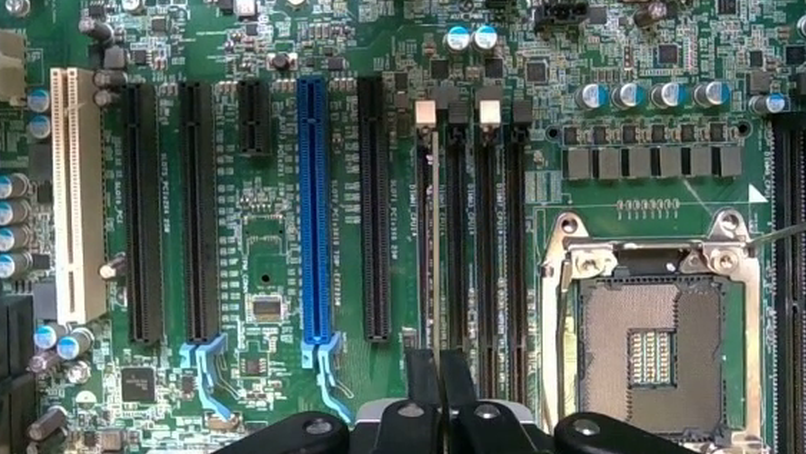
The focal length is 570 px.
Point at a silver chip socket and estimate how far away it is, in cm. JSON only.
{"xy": [652, 343], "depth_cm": 19.6}
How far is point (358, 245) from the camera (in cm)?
20.0
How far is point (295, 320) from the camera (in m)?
0.201
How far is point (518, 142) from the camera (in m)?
0.189
